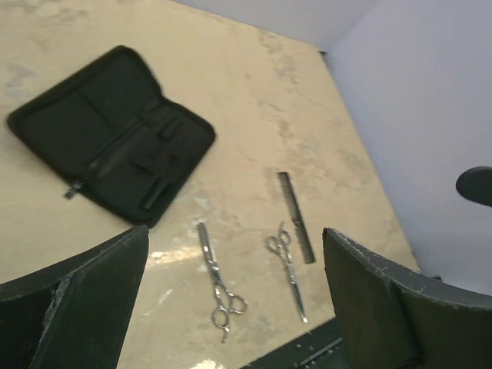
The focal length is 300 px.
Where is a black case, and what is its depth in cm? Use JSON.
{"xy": [127, 146], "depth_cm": 42.7}
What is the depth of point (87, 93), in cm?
39.5
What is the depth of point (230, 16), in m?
0.72
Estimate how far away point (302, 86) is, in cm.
77.8
